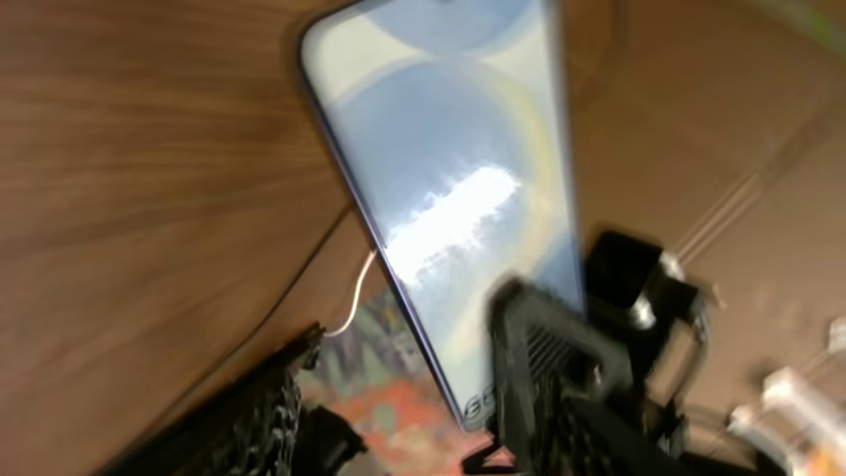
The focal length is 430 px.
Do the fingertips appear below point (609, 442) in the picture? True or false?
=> false
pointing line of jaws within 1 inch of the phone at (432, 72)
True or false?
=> false
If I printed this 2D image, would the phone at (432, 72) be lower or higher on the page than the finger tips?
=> higher
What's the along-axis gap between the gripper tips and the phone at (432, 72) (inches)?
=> 1.7 inches
